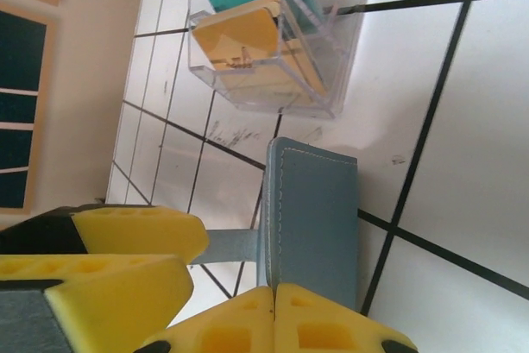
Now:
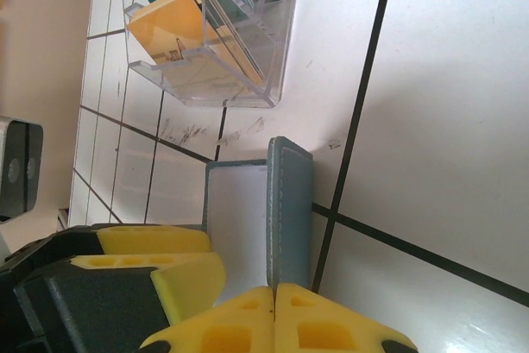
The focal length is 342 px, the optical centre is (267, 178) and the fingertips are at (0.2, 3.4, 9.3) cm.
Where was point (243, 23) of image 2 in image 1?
[312, 36]
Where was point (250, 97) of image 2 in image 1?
[311, 106]
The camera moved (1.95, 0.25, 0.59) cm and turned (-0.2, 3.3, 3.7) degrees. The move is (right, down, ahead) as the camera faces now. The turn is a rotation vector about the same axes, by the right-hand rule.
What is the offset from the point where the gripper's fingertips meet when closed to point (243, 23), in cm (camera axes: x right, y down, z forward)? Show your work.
In image 1: (312, 36)
Lens distortion: small
With the camera's turn undone = (312, 36) rotated by (0.2, -3.3, -3.7) degrees = (283, 33)
Disparity in x = 283 − 243 = 40 px
Pixels from centre = 283 − 267 = 16 px
Depth = (focal length × move right − pixels from centre × move ahead) ÷ disparity = (342 × 1.95 − 16 × 0.59) ÷ 40 = (666.9 − 9.44) ÷ 40 = 657.46 ÷ 40 = 16.4 cm
Right of the camera = (x − centre x) × depth ÷ focal length = (243 − 267) × 16.4 ÷ 342 = -1.2 cm
Down from the camera = (y − centre y) × depth ÷ focal length = (23 − 178) × 16.4 ÷ 342 = -7.4 cm
From the fingertips = (right, down, depth) − fingertips = (-1.2, -7.4, 16.4) − (0.2, 3.4, 9.3) = (-1.4, -10.8, 7.1) cm
Is that point where the fingertips would close? no
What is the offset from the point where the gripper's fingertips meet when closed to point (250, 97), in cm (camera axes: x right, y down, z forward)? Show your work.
In image 1: (311, 106)
Lens distortion: small
With the camera's turn undone = (311, 106) rotated by (0.2, -3.3, -3.7) degrees = (286, 103)
Disparity in x = 286 − 250 = 36 px
Pixels from centre = 286 − 267 = 19 px
Depth = (focal length × move right − pixels from centre × move ahead) ÷ disparity = (342 × 1.95 − 19 × 0.59) ÷ 36 = (666.9 − 11.21) ÷ 36 = 655.69 ÷ 36 = 18.2 cm
Right of the camera = (x − centre x) × depth ÷ focal length = (250 − 267) × 18.2 ÷ 342 = -0.9 cm
Down from the camera = (y − centre y) × depth ÷ focal length = (97 − 178) × 18.2 ÷ 342 = -4.3 cm
From the fingertips = (right, down, depth) − fingertips = (-0.9, -4.3, 18.2) − (0.2, 3.4, 9.3) = (-1.1, -7.7, 8.9) cm
Is that point where the fingertips would close? no
